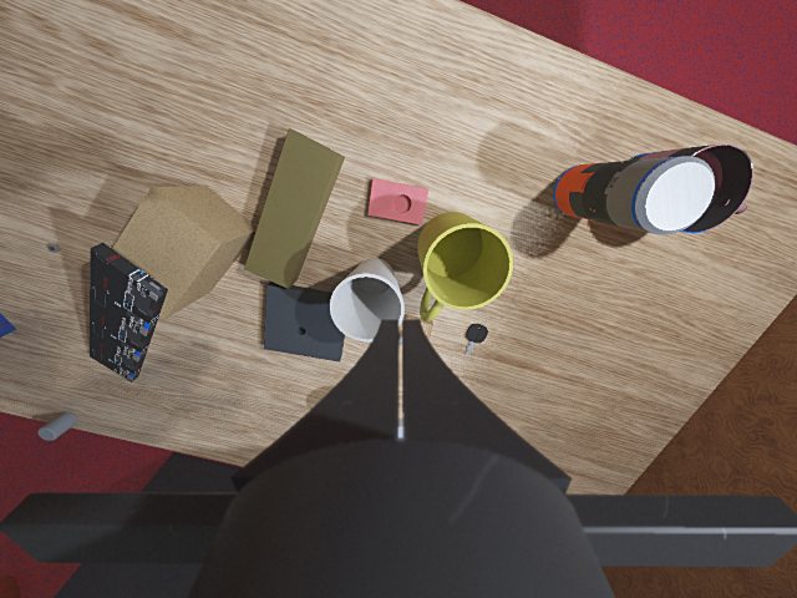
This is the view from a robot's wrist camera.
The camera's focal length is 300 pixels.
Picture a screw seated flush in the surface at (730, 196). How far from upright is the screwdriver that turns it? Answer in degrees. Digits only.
90
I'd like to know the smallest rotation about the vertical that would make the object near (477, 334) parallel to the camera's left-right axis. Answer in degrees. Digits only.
71
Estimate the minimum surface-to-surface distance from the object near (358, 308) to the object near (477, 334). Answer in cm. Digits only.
11.3
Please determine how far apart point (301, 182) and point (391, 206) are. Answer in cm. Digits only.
9.5
